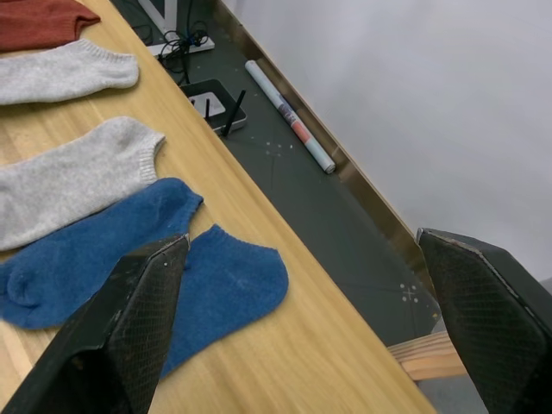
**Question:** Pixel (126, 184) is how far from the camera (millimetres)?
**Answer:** Approximately 316 millimetres.

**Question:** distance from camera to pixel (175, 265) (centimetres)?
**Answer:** Approximately 9.4 centimetres.

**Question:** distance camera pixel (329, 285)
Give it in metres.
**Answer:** Approximately 0.319 metres.

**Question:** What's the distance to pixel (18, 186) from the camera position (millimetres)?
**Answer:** Approximately 280 millimetres.

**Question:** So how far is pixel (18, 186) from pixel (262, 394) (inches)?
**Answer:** Approximately 10.3 inches.

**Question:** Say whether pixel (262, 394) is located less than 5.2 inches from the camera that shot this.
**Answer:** Nope.

